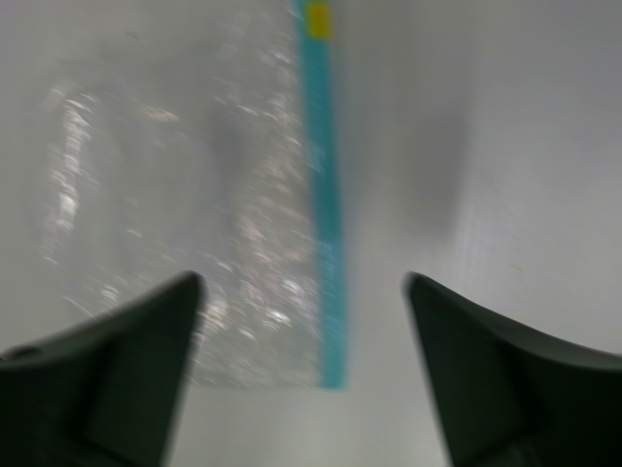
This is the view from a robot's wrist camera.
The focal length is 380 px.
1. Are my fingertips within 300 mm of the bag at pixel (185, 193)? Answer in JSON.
{"result": true}
